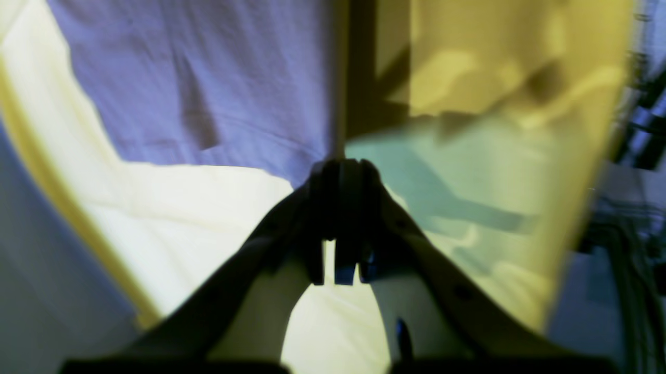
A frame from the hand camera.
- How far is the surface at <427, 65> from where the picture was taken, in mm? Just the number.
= 128
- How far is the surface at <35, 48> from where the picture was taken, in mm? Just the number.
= 248
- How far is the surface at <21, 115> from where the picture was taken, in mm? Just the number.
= 318
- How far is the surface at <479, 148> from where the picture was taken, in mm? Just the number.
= 140
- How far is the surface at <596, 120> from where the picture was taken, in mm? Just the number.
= 114
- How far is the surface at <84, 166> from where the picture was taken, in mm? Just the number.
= 317
